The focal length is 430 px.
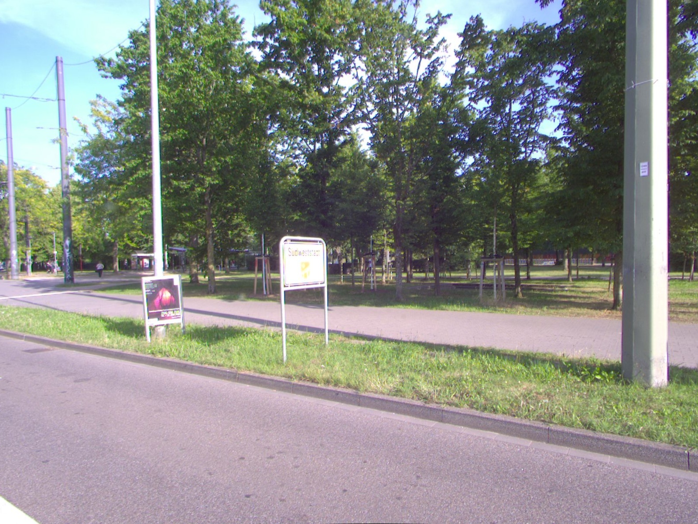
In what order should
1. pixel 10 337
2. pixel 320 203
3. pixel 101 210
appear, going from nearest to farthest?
pixel 10 337 → pixel 320 203 → pixel 101 210

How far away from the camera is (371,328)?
8.58m

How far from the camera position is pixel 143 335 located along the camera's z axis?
29.4 feet

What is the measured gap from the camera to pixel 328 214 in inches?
552

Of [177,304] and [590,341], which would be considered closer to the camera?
[590,341]

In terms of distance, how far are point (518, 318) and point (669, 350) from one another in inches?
178

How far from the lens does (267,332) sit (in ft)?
28.0

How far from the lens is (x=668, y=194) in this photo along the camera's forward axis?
171 inches

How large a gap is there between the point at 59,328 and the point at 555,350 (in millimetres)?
10462

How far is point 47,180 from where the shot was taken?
44.9m

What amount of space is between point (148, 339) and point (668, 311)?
8.22 meters

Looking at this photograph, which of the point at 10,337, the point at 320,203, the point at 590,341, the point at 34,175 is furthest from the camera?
the point at 34,175

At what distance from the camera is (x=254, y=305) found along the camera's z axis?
1312cm

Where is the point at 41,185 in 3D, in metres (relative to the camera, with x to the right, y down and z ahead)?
(-30.33, -7.27, 44.47)

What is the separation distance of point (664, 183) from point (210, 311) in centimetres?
1072

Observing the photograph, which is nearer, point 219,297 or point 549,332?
point 549,332

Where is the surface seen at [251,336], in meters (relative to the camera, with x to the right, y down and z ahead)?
(-1.75, 1.31, 7.87)

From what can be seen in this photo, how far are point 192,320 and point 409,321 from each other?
5.05m

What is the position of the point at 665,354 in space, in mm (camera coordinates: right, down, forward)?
(3335, 938, 4311)

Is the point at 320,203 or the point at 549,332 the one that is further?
the point at 320,203

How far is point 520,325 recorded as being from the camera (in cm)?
823

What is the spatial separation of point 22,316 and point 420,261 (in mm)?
38716

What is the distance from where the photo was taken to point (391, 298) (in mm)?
14723
